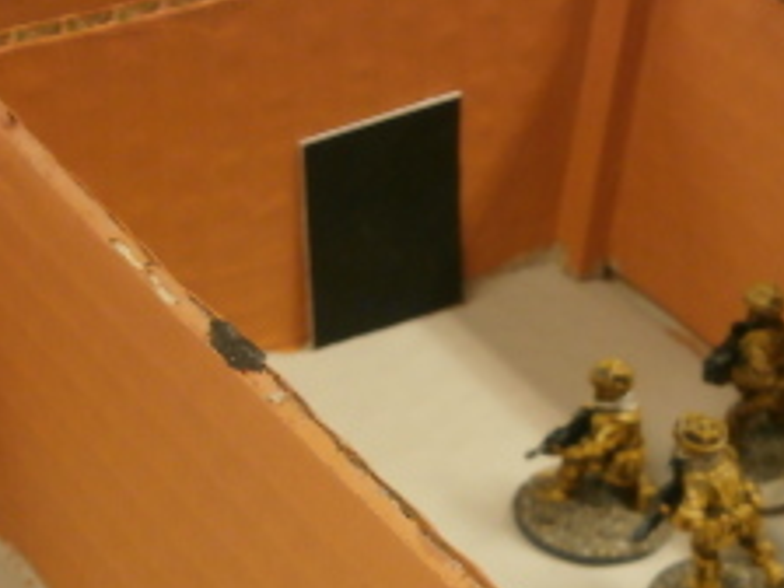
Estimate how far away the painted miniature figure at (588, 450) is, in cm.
37.5
